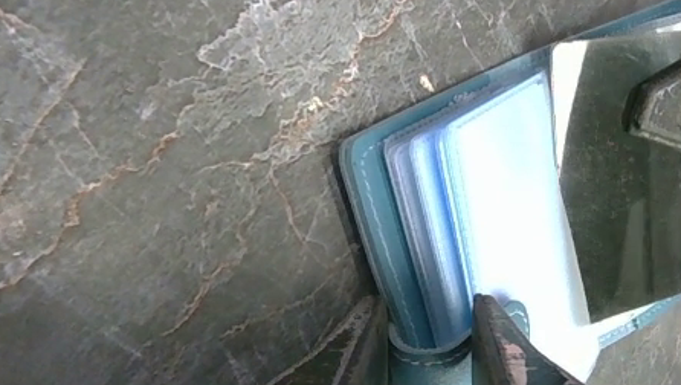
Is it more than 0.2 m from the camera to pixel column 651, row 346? yes
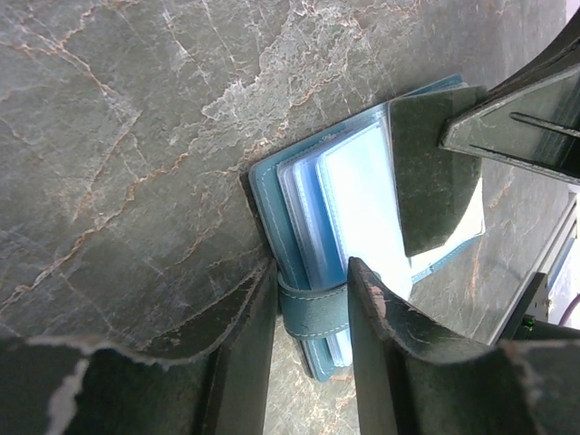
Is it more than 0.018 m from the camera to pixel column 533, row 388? yes
